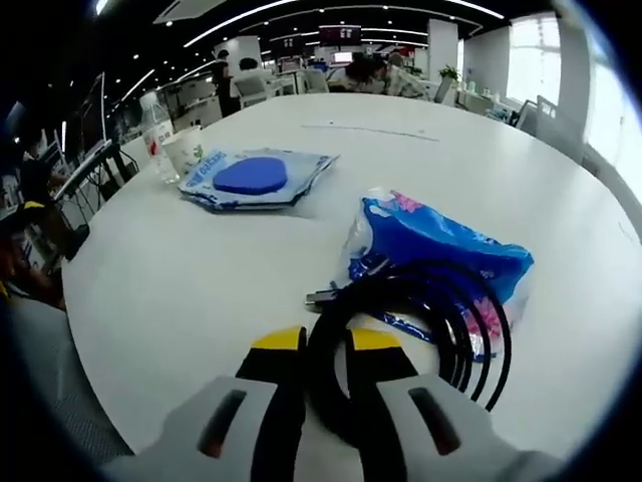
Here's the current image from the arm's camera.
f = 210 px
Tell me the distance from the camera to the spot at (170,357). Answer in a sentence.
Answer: Looking through the camera, the spot at (170,357) is about 0.105 meters away.
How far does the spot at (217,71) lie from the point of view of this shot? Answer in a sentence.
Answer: The z-distance from the camera to the spot at (217,71) is 2.356 meters.
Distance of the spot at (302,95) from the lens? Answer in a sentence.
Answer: The range from the camera to the spot at (302,95) is 0.864 meters.
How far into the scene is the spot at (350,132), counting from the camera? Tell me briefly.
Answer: The depth at the spot at (350,132) is 0.378 meters.
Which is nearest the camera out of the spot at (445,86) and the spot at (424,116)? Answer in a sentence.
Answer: Of the spot at (445,86) and the spot at (424,116), the one in front from the camera's view is the spot at (424,116).
